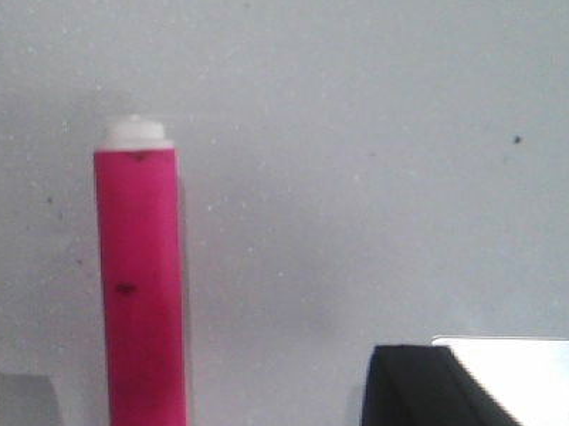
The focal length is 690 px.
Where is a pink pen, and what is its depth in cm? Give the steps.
Position in the image: (146, 372)
Opposite edges: (107, 361), (184, 357)
Apparent span = sqrt((184 - 107)**2 + (361 - 357)**2) = 77 px
Actual span ~ 1.6 cm
Depth = focal length * actual span / apparent span = 690 * 1.6 / 77 = 14.3 cm
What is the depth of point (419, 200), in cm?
14.6
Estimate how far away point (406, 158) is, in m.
0.145
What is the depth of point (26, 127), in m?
0.147
